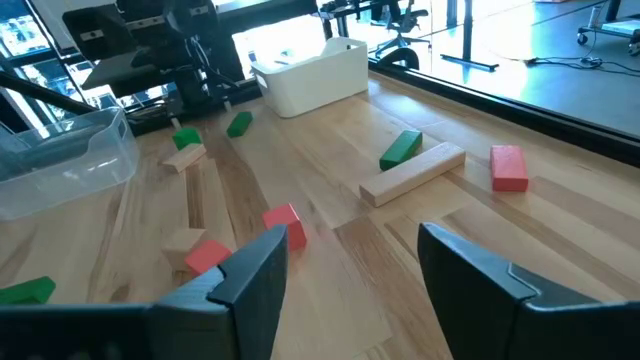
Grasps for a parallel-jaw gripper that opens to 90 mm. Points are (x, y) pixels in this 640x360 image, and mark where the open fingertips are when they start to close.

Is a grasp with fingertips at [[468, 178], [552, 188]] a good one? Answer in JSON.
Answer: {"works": true}

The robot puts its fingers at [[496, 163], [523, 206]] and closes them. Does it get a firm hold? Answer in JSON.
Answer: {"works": false, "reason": "finger_hits_object"}

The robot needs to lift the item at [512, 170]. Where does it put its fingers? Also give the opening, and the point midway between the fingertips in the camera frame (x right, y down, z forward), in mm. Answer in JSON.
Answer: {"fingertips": [[479, 171], [535, 172]], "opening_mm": 51, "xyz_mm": [182, -9, 326]}

